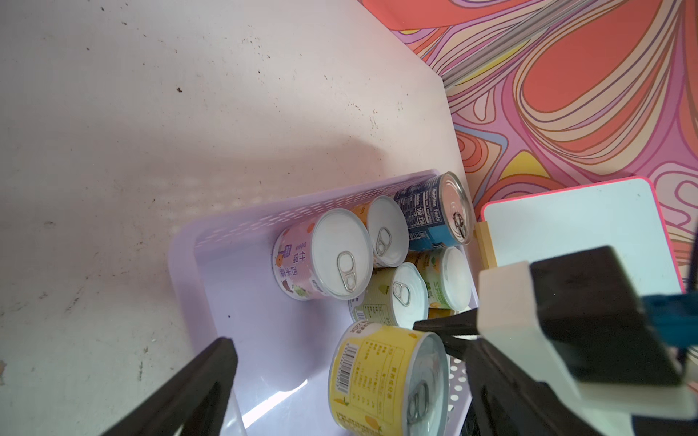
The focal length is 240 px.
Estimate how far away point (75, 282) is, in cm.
14.2
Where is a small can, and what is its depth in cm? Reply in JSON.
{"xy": [389, 370], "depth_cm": 16.8}
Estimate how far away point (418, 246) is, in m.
0.302
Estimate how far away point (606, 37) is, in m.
0.564
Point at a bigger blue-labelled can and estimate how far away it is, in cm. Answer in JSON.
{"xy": [434, 203], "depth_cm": 27.0}
